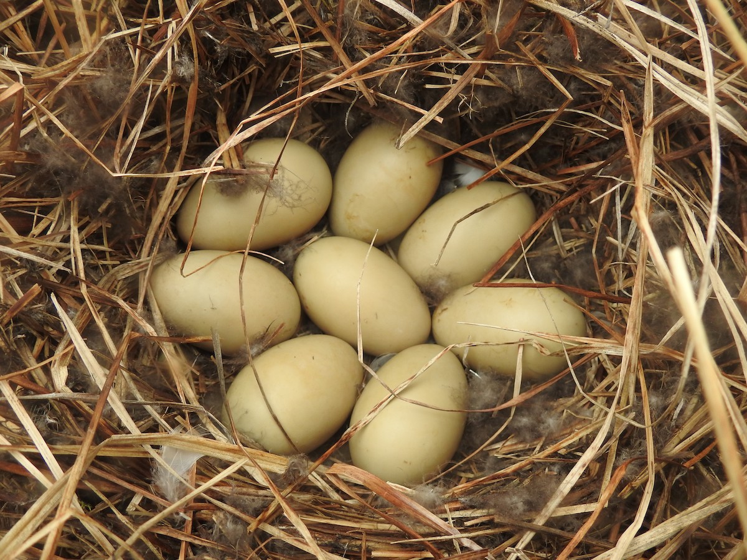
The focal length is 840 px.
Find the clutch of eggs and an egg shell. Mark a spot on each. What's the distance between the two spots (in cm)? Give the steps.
Clutch of eggs: pixel (359, 298), depth: about 27.5 cm
Egg shell: pixel (246, 193), depth: about 28.2 cm
Gap in the image plane: about 5.2 cm
Depth gap = 28.2 - 27.5 = 0.7 cm
Distance = sqrt(gap in the image plane^2 + depth gap^2) = sqrt(5.2^2 + 0.7^2) = 5.2 cm
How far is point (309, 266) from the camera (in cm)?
29.2
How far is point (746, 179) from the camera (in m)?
0.274
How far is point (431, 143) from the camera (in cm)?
29.5
